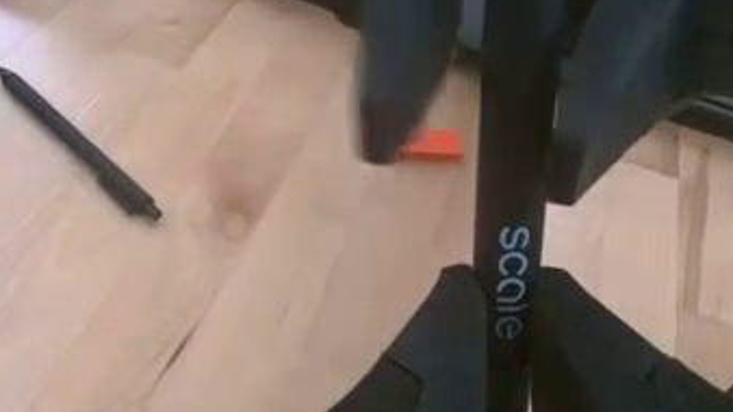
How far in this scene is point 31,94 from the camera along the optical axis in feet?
1.372

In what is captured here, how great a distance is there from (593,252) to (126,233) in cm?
25.7

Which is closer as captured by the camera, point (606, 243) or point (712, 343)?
point (712, 343)

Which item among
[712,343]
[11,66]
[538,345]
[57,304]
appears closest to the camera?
[538,345]

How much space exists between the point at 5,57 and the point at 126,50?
0.069m

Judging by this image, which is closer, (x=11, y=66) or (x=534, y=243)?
(x=534, y=243)

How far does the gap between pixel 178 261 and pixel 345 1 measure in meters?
0.240

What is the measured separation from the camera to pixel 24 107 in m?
0.423

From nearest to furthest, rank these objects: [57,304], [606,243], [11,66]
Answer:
1. [57,304]
2. [606,243]
3. [11,66]

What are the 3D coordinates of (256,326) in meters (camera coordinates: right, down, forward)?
(-0.052, 0.058, 0.348)

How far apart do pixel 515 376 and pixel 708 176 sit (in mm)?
423

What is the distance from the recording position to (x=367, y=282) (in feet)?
1.222

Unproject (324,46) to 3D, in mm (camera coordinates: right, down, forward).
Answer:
(-28, -110, 493)

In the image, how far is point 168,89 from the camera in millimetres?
447

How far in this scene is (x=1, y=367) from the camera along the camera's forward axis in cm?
32.0

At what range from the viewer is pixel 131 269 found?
36.1 centimetres

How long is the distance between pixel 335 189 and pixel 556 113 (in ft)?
1.075

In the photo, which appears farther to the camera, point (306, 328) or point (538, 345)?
point (306, 328)

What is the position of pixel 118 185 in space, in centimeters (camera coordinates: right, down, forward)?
(-12.9, -1.1, 38.4)

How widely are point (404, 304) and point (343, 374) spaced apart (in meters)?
0.051

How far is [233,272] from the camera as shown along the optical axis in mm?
367

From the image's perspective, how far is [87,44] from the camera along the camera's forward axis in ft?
1.528

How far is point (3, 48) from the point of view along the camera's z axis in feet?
1.486
